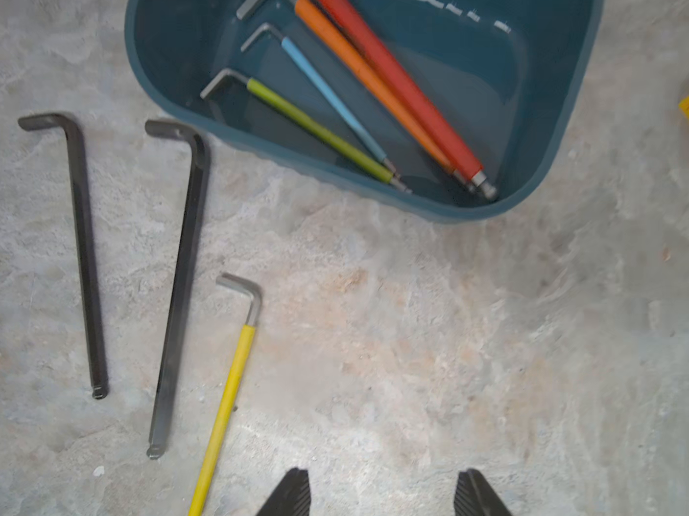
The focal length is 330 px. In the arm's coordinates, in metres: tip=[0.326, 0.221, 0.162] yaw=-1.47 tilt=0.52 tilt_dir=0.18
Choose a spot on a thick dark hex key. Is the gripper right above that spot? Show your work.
Thick dark hex key: pixel (48, 120)
Going straight down, the gripper lands at: (395, 376)
Error right in the image ≈ -0.262 m
Error up in the image ≈ 0.178 m
Image right, in the arm's axes = (cos(yaw), sin(yaw)) = (cos(-1.47), sin(-1.47)) = (0.101, -0.995)
Image up, in the arm's axes = (-sin(yaw), cos(yaw)) = (0.995, 0.101)
Move = error right × image right + error up × image up = -0.262 × (0.101, -0.995) + 0.178 × (0.995, 0.101) = (0.151, 0.279) m
Target = tip + move = (0.326, 0.221) + (0.151, 0.279) = (0.477, 0.500) m
Distance to move = √(0.151² + 0.279²) = 0.317 m
Lined up (within 0.02 m)? 0.317 ≥ 0.02, so no
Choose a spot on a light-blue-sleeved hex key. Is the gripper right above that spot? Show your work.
Light-blue-sleeved hex key: pixel (266, 28)
Going straight down, the gripper lands at: (395, 376)
Error right in the image ≈ -0.096 m
Error up in the image ≈ 0.238 m
Image right, in the arm's axes = (cos(yaw), sin(yaw)) = (cos(-1.47), sin(-1.47)) = (0.101, -0.995)
Image up, in the arm's axes = (-sin(yaw), cos(yaw)) = (0.995, 0.101)
Move = error right × image right + error up × image up = -0.096 × (0.101, -0.995) + 0.238 × (0.995, 0.101) = (0.227, 0.120) m
Target = tip + move = (0.326, 0.221) + (0.227, 0.120) = (0.553, 0.341) m
Distance to move = √(0.227² + 0.120²) = 0.257 m
Lined up (within 0.02 m)? 0.257 ≥ 0.02, so no
